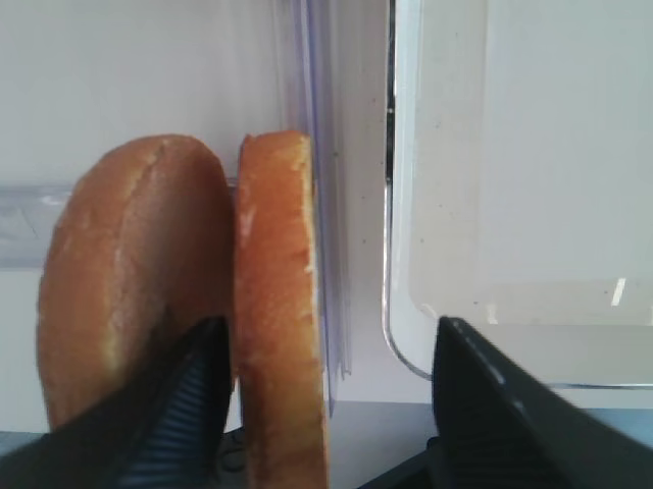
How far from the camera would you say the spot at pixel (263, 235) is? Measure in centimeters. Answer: That's 9.7 cm.
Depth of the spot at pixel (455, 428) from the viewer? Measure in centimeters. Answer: 10.2 cm.
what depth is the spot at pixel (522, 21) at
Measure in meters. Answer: Its depth is about 0.153 m.
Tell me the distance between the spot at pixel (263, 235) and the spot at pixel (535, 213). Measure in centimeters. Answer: Around 11.9 cm, point to point.
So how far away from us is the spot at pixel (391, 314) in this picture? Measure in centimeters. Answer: The spot at pixel (391, 314) sits about 19.0 cm away.
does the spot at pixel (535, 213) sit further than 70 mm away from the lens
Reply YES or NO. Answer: YES.
